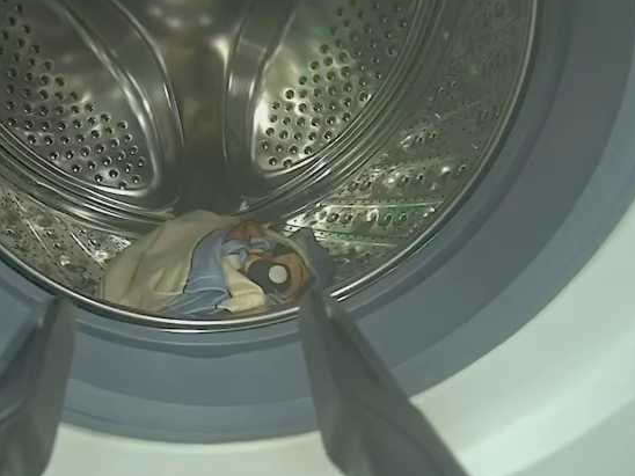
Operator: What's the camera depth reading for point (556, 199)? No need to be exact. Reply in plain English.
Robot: The z-distance from the camera to point (556, 199) is 26 cm.
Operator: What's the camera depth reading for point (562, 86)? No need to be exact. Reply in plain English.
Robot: The z-distance from the camera to point (562, 86) is 25 cm.
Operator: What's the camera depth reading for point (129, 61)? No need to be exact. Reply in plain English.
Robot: The z-distance from the camera to point (129, 61) is 48 cm.
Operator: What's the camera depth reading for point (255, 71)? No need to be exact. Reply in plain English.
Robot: The z-distance from the camera to point (255, 71) is 52 cm.
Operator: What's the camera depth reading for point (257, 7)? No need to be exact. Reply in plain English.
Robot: The z-distance from the camera to point (257, 7) is 49 cm.
